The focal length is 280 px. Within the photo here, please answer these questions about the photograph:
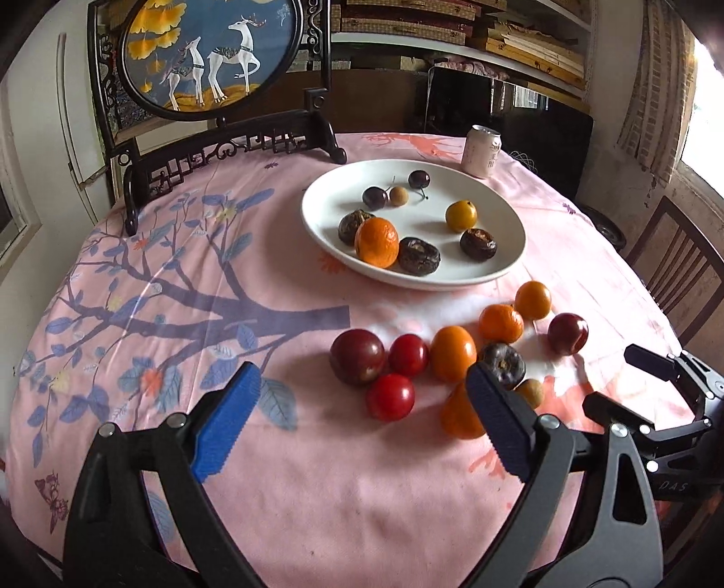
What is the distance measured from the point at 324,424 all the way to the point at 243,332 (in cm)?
10.0

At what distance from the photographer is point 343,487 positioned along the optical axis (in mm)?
137

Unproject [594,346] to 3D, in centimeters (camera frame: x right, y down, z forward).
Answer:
(23.5, 6.0, 20.4)

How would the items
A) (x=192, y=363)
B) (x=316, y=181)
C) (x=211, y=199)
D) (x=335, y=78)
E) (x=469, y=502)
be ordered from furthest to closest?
(x=335, y=78), (x=211, y=199), (x=316, y=181), (x=192, y=363), (x=469, y=502)

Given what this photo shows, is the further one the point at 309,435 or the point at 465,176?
the point at 465,176

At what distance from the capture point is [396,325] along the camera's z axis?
0.223 metres

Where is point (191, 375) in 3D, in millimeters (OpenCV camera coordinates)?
(-133, 69, 179)

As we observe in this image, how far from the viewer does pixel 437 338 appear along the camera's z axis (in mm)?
189

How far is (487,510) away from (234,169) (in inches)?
22.42

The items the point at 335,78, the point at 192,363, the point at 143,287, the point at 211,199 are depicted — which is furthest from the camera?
the point at 335,78

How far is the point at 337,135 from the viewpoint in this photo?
1.885ft

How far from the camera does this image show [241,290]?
0.241 m

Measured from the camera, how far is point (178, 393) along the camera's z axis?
16.7cm

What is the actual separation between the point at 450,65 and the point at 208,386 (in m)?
1.378

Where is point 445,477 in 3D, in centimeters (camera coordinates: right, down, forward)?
(5.3, 12.1, 14.1)

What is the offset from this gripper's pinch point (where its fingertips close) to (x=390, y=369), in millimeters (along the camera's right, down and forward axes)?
(20, 24, 60)

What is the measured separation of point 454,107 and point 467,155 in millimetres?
743

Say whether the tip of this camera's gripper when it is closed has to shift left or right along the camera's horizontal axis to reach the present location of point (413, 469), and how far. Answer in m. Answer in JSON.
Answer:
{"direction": "right", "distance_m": 0.032}

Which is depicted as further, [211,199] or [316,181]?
[211,199]

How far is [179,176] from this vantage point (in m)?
0.373

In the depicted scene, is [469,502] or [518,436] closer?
[518,436]

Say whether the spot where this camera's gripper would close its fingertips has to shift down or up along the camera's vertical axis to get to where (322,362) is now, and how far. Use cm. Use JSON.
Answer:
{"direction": "down", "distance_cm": 2.0}

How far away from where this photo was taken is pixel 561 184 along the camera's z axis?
3.752ft

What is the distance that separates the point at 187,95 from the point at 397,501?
1.770ft

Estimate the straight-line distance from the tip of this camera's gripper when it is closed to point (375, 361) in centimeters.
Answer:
4.5

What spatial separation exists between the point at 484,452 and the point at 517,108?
2.772 meters

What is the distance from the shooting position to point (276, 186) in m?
0.375
